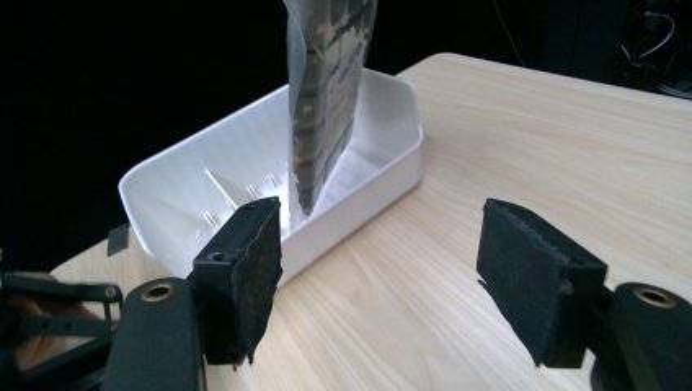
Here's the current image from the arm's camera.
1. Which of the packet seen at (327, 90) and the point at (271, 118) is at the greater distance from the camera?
point at (271, 118)
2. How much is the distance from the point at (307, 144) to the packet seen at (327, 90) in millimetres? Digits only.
37
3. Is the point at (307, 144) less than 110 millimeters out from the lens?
no
